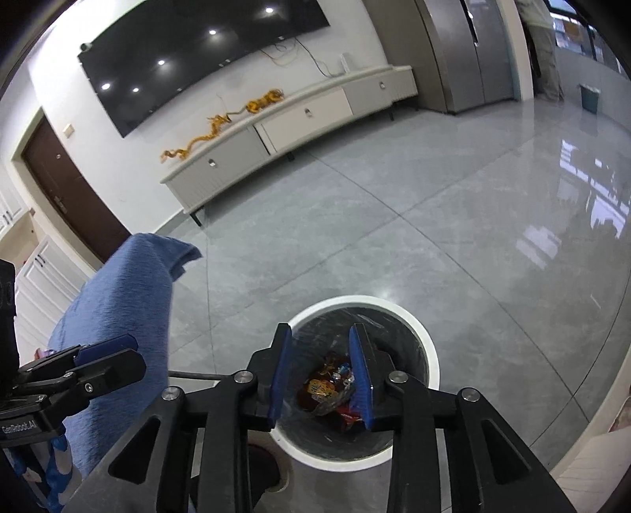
Question: Distance from the spot at pixel (x=134, y=171) to the spot at pixel (x=397, y=85)?
A: 1.109m
B: 1.891m
Answer: B

Question: Find the distance between the spot at pixel (x=489, y=131) and the camera.
A: 0.539m
B: 1.737m
C: 0.968m
D: 0.300m
Answer: C

Question: Which is the closer of the two, the spot at pixel (x=134, y=171) or the spot at pixel (x=222, y=293)?
A: the spot at pixel (x=222, y=293)
B: the spot at pixel (x=134, y=171)
Answer: A

Question: Which is nearer to us in this shot, the spot at pixel (x=282, y=211) or the spot at pixel (x=396, y=337)?
A: the spot at pixel (x=282, y=211)
B: the spot at pixel (x=396, y=337)
Answer: B

Question: How far away from the viewer does the spot at pixel (x=397, y=85) sit?
A: 1.229m
B: 2.311m
C: 0.653m
Answer: A

Question: How far off is the spot at pixel (x=423, y=164) from whoever took this picture?
A: 0.944m
B: 1.350m
Answer: A

